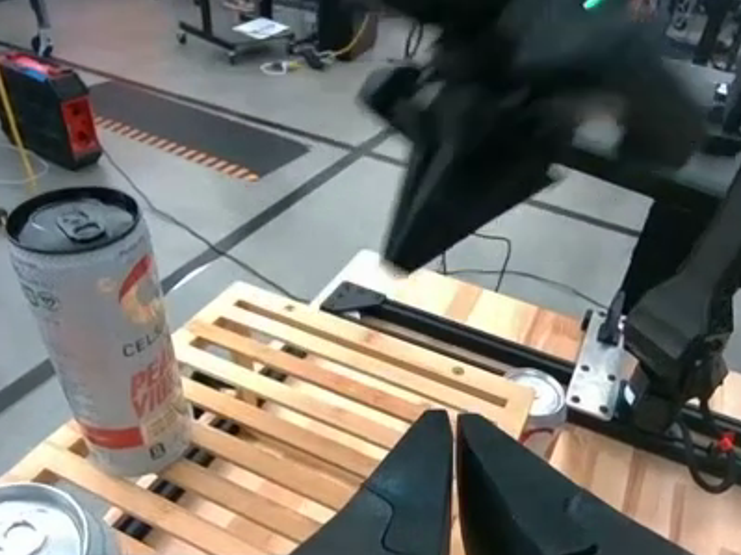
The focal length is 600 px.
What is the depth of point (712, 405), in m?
0.668
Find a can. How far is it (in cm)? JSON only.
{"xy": [82, 255], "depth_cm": 24.3}
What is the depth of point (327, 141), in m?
3.194
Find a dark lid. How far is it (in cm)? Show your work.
Position in the image: (73, 218)
Opposite edges: (8, 220), (138, 220)
Apparent span = 138 - 8 = 130 px
True span: about 5.3 cm
Distance = focal length * true span / apparent span = 600 * 5.3 / 130 = 24.5 cm
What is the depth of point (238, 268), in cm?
225.5
